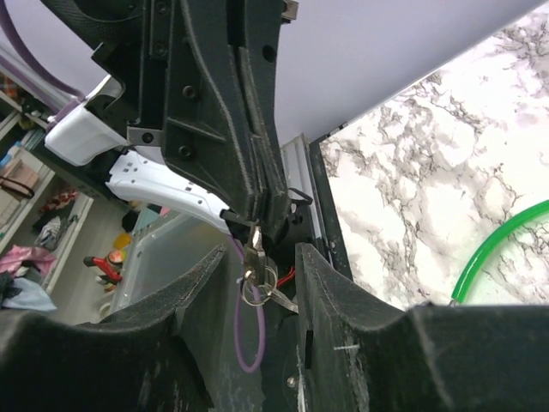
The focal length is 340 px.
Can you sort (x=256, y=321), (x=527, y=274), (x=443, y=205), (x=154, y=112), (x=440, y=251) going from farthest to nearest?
(x=256, y=321)
(x=443, y=205)
(x=440, y=251)
(x=527, y=274)
(x=154, y=112)

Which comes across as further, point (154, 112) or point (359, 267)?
point (359, 267)

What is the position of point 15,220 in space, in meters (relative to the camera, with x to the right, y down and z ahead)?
(-1.458, 0.065, 1.847)

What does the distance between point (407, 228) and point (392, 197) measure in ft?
0.195

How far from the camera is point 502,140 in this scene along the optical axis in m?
0.420

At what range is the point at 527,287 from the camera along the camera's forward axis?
317 millimetres

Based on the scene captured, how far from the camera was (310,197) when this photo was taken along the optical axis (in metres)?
0.560

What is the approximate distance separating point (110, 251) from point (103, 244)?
2.88 inches

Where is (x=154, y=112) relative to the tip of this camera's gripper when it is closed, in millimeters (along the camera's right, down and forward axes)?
(-60, -71, 32)

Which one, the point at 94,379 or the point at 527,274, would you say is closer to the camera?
the point at 94,379

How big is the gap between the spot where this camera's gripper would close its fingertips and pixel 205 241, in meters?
0.586

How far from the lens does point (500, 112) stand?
44.6cm

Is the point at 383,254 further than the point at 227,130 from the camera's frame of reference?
Yes

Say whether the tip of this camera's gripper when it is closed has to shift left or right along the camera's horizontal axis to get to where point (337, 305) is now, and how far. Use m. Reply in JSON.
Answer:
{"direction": "right", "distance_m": 0.020}

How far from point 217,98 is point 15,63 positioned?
1.945 feet

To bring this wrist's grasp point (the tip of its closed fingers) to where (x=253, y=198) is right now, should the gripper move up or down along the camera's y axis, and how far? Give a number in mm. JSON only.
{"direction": "up", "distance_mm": 23}

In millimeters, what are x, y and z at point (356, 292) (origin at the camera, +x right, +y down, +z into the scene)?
(21, 22, 90)

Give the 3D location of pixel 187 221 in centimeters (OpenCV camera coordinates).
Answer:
(-21.8, 3.1, 81.8)

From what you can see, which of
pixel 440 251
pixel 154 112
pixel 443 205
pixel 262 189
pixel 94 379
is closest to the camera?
pixel 94 379

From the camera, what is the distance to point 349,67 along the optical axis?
615mm

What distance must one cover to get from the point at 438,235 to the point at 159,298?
38.7 cm

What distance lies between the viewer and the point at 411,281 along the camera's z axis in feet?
1.285

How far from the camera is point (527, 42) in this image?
484 mm

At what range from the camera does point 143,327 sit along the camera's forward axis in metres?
0.060

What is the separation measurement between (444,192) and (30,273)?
81.53 inches

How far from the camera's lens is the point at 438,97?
532 mm

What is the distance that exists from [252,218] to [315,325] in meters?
0.059
